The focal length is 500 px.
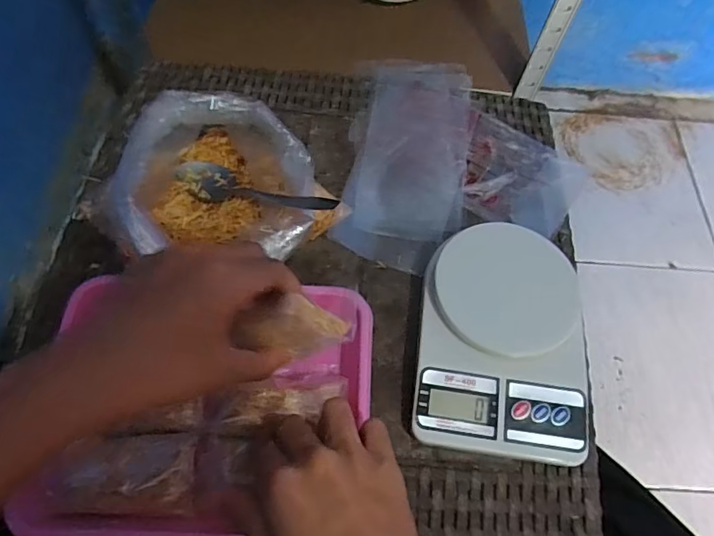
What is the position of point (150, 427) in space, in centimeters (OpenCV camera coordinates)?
(-13.4, 10.4, 32.9)

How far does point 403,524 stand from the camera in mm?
248

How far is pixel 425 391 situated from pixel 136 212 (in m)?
0.237

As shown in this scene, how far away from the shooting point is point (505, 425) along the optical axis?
0.365 m

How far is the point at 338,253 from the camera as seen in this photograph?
0.434 meters

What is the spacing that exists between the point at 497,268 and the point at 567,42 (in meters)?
0.843

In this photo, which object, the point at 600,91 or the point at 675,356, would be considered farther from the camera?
the point at 600,91

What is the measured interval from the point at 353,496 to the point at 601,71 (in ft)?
3.735

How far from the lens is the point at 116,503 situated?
31.7cm

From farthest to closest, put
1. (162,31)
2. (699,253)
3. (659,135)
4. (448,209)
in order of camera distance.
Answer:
(659,135) → (699,253) → (162,31) → (448,209)

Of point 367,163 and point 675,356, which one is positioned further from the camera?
point 675,356

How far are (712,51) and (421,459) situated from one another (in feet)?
3.706

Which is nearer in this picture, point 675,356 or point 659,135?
point 675,356

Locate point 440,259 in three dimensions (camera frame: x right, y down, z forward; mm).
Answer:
(67, -7, 406)

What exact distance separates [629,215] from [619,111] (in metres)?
0.304

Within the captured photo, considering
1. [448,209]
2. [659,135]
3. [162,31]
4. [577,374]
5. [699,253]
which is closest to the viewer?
[577,374]

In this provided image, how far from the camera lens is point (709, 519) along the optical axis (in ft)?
2.586

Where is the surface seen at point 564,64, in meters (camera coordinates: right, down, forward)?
(0.442, -0.433, 1.074)

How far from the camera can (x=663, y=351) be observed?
2.808ft

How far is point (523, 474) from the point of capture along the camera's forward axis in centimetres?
36.7

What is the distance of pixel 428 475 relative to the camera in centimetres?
36.1

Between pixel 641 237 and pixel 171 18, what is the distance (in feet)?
3.071

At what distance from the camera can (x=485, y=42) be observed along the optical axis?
76.5 cm
